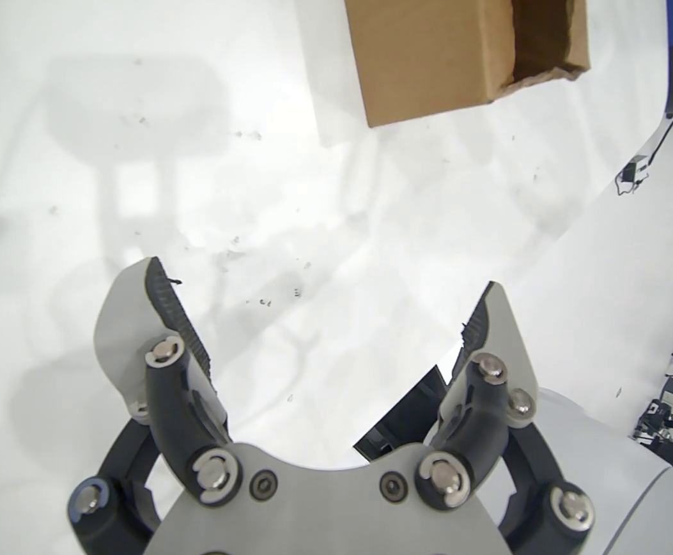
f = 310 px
Prompt: How far is the spot at pixel (456,75) from where the picture was taken? [cm] Spell it out.
Response: twelve centimetres

Prompt: Depth to the spot at pixel (156,373), please. [cm] Spell it out.
Response: seven centimetres

Prompt: How far into the scene is the spot at pixel (583,204), counting from the camera? [cm] Spell it out.
Response: thirty-five centimetres

Prompt: Which is further into the scene, the spot at pixel (524,507) or the spot at pixel (542,8)?
Response: the spot at pixel (542,8)

Prompt: Which object has the greater depth, the spot at pixel (308,124) or the spot at pixel (26,211)?
Response: the spot at pixel (308,124)

Prompt: Could you work out the distance between the spot at pixel (26,211) and the spot at pixel (524,507)? [cm] Spell it out.
Response: nineteen centimetres

